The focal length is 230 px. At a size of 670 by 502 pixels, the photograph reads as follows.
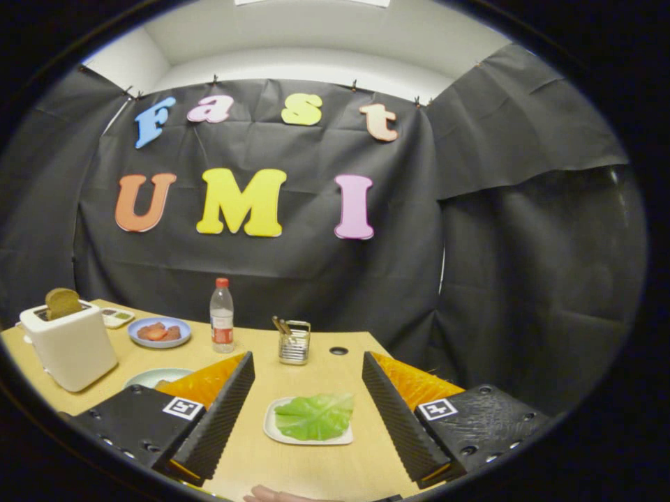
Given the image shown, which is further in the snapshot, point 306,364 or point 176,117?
point 176,117

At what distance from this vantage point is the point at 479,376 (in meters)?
0.55

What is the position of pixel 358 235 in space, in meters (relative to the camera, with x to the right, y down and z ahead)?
(0.096, -0.074, 0.919)

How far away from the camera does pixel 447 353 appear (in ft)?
2.49

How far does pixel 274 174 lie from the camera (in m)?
0.86

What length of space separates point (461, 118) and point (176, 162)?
52.49 inches

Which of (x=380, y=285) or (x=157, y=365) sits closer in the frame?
(x=157, y=365)

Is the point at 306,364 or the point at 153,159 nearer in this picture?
the point at 306,364

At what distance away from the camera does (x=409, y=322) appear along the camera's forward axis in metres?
0.91

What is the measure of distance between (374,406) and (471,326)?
56.2 cm

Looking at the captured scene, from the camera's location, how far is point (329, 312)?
917 mm

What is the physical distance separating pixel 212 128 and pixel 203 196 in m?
0.40

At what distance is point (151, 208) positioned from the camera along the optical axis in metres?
0.72

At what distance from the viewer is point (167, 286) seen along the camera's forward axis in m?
0.74

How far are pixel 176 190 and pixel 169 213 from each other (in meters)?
0.12

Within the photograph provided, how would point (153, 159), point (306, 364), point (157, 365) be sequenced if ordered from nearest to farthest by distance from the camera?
point (157, 365) → point (306, 364) → point (153, 159)

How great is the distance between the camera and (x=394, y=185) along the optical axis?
0.94 meters

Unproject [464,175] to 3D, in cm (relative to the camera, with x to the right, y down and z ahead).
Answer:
(55.5, -36.7, 78.4)

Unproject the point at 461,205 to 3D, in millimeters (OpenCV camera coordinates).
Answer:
(539, -222, 824)

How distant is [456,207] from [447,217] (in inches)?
2.93

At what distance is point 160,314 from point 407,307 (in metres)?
1.09

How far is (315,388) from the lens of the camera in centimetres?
40.0

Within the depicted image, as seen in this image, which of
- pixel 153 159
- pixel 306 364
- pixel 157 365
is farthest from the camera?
pixel 153 159
